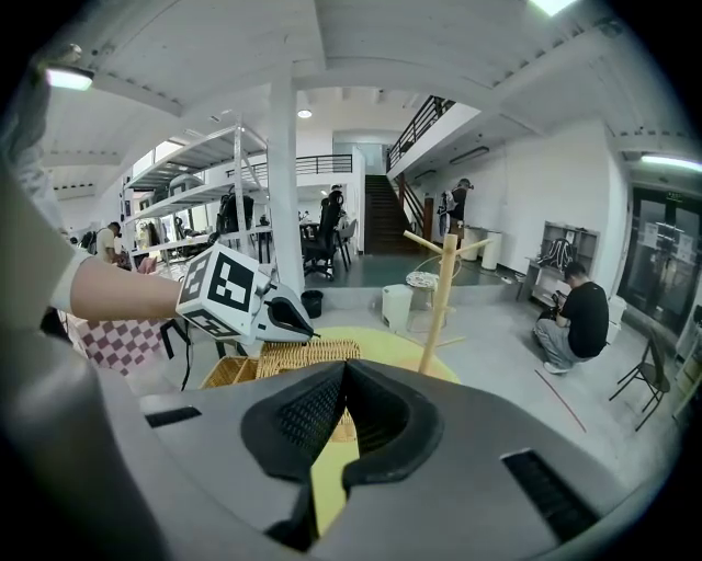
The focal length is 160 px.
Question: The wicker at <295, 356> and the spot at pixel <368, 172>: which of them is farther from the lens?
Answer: The spot at pixel <368, 172>

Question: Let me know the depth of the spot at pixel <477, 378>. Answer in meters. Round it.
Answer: ~1.0m

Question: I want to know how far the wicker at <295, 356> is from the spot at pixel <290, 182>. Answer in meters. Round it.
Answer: ~1.7m

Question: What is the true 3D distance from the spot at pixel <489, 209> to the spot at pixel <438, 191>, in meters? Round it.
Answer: ~2.1m

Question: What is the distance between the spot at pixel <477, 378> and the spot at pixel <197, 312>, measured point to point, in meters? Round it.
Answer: ~1.7m

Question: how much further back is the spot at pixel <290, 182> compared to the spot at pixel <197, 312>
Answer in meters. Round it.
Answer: ~1.3m

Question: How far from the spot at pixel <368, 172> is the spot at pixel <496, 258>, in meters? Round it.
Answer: ~6.2m

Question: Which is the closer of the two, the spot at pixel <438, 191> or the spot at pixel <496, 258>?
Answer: The spot at pixel <496, 258>

